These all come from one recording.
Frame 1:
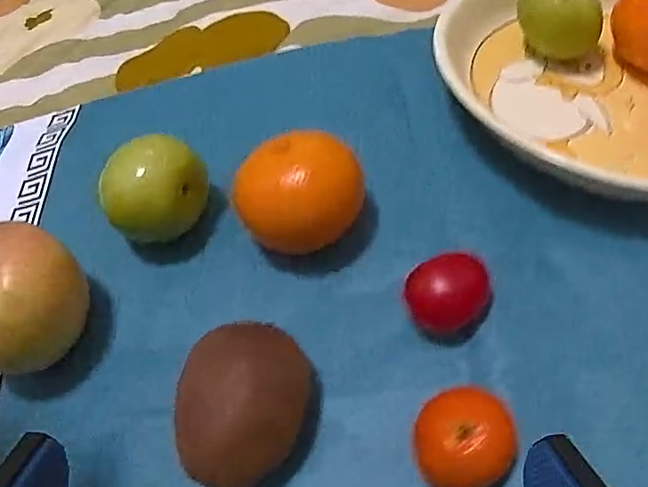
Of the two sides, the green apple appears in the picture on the left.
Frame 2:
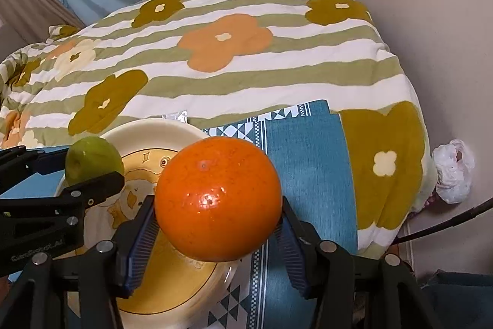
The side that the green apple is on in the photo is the left.
